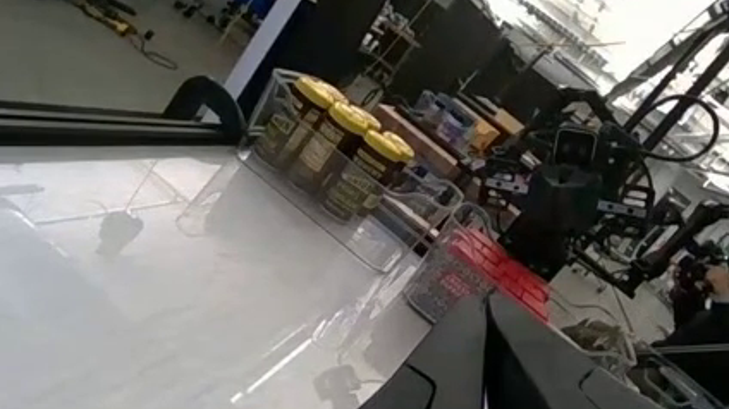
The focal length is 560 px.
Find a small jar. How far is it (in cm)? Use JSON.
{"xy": [332, 145], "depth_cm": 64.1}
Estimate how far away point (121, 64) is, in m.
3.009
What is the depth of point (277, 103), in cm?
65.8
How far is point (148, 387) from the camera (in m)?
0.294
